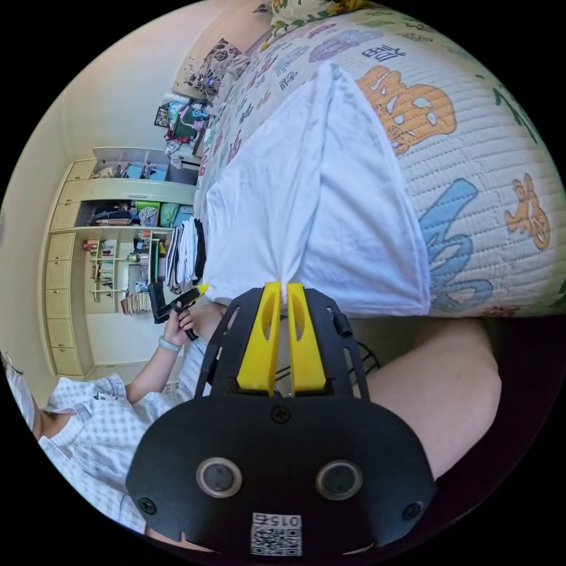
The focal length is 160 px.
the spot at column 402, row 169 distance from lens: 83 mm.
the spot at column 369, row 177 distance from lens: 106 mm.
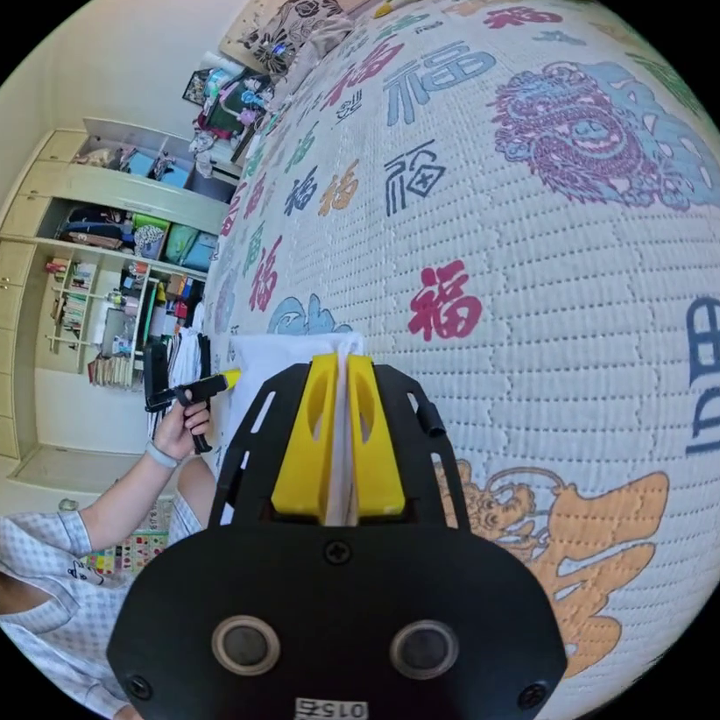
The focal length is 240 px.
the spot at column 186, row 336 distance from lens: 498 mm.
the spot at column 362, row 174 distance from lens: 181 mm.
